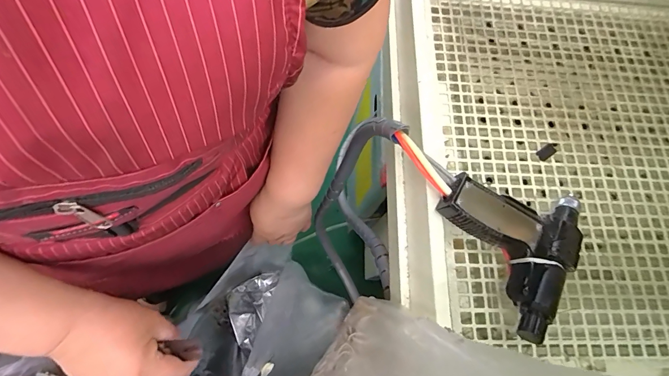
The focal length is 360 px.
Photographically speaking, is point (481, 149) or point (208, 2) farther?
point (481, 149)

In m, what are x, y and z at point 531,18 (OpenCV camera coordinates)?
(0.246, -0.211, 0.442)

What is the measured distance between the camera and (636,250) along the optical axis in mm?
358

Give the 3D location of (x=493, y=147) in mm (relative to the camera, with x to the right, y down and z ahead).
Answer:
(169, -43, 379)

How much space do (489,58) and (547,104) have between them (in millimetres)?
84

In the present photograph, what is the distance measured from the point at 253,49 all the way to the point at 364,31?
15.5 centimetres

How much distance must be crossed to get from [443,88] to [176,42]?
0.331 metres

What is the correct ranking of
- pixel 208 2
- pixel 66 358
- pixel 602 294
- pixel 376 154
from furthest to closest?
pixel 376 154
pixel 602 294
pixel 66 358
pixel 208 2

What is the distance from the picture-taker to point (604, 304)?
339 mm

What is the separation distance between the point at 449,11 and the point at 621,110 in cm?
23.0

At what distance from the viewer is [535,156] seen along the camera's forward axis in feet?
1.245

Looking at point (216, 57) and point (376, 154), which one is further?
point (376, 154)

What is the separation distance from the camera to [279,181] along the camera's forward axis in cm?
39.0

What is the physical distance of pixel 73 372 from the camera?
0.298 metres

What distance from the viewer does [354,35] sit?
0.914 ft

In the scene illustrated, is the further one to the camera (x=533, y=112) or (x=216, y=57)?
(x=533, y=112)

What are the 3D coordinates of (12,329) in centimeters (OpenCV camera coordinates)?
(-23.2, 10.2, 25.6)

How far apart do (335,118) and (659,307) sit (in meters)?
0.362

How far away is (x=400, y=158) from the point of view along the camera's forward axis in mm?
368

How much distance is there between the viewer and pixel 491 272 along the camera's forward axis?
340 mm

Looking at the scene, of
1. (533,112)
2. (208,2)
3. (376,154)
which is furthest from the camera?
(376,154)

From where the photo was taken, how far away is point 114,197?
18.1 cm

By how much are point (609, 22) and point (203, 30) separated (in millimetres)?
532
